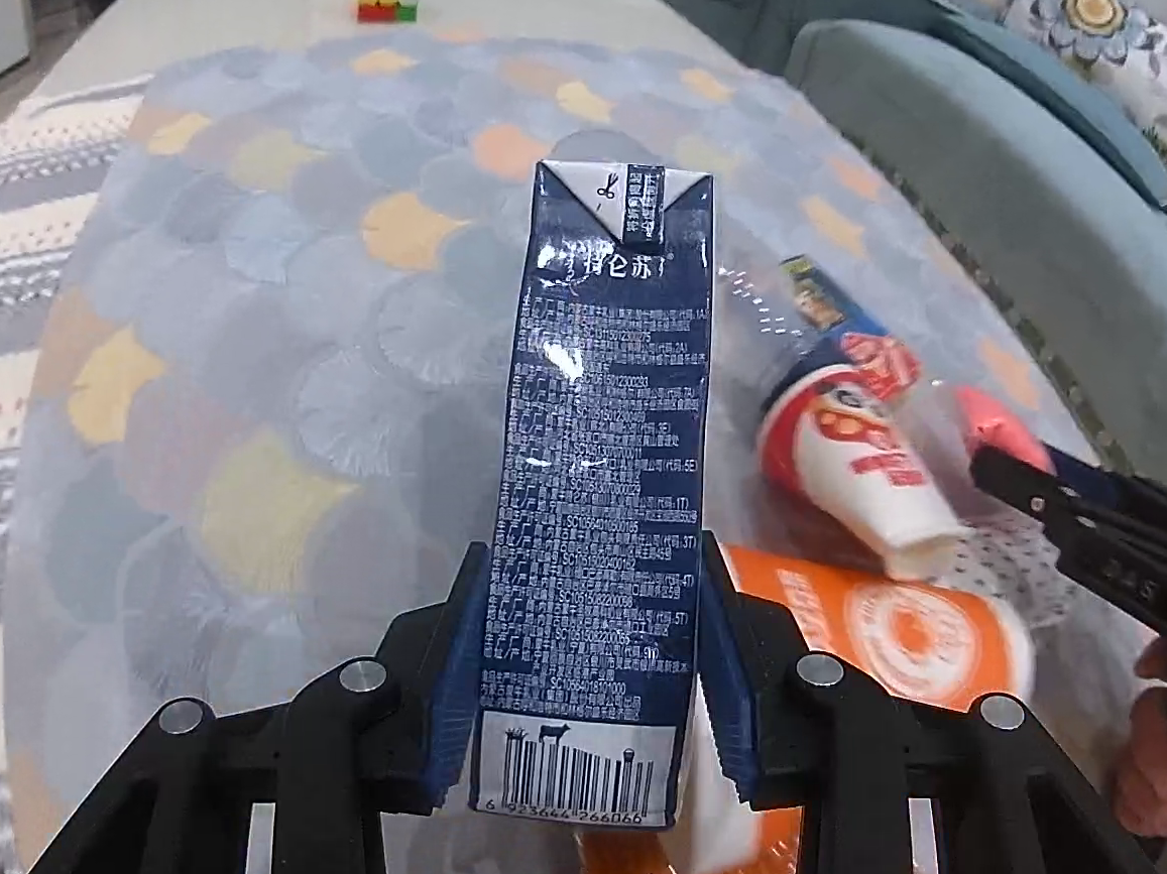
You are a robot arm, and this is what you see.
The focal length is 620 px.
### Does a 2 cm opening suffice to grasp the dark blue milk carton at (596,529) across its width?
no

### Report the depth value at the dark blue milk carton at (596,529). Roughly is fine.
11 cm

